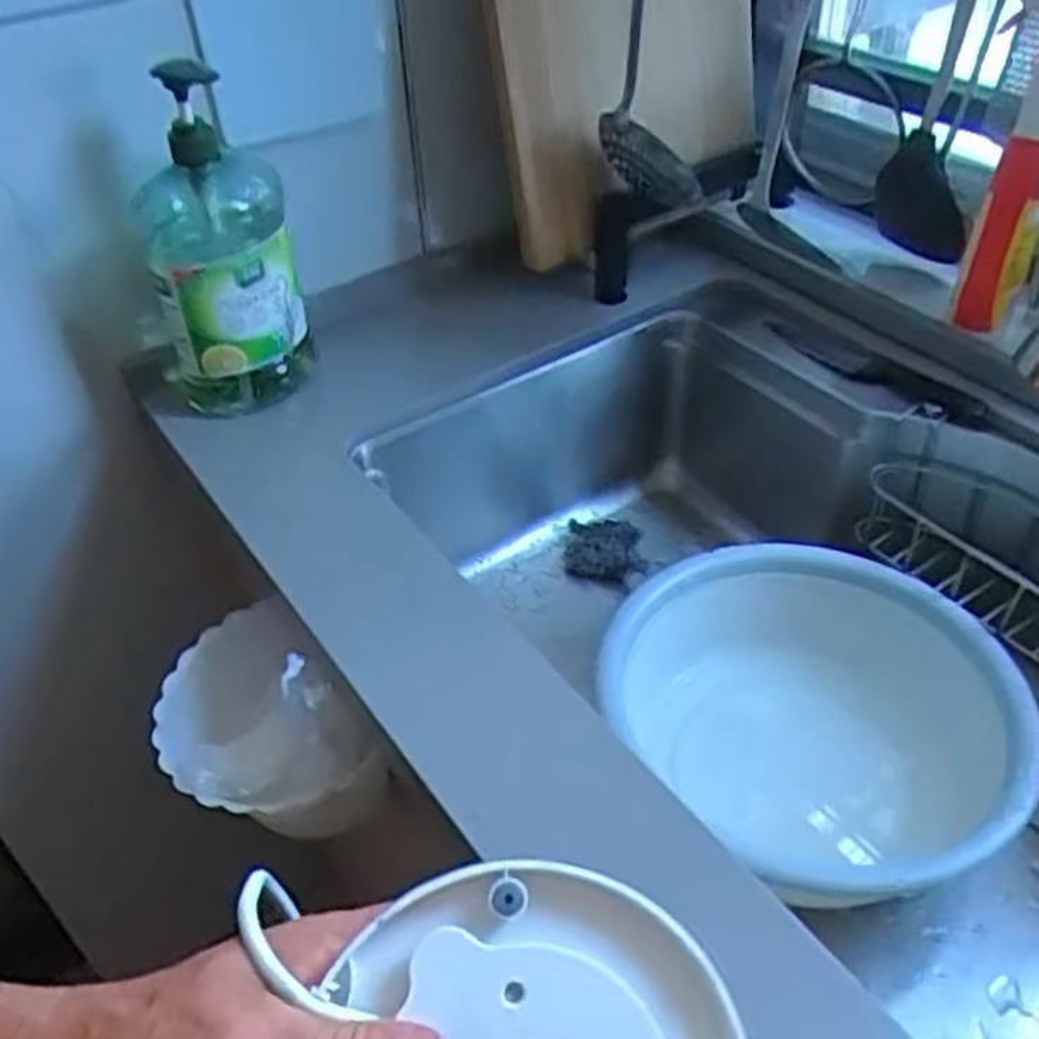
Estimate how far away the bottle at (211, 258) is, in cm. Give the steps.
Opposite edges: (172, 57), (262, 407)
Real span: about 29.9 cm
Span in the image = sqrt((262 - 172)^2 + (407 - 57)^2) = 361 px
Focal length: about 990 px
Depth = focal length * real span / span in the image = 990 * 29.9 / 361 = 82.0 cm
